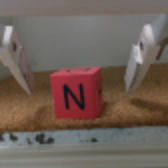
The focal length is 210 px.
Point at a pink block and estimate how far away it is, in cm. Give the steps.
Position in the image: (76, 95)
Endpoints: (75, 70), (78, 118)
Apparent size = √((78 - 75)² + (118 - 70)²) = 48 px
Physical size ≈ 3.5 cm
Depth = focal length · physical size / apparent size = 210 · 3.5 / 48 = 15.3 cm
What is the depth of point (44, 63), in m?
0.430
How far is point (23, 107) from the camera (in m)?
0.193
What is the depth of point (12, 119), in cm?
16.5
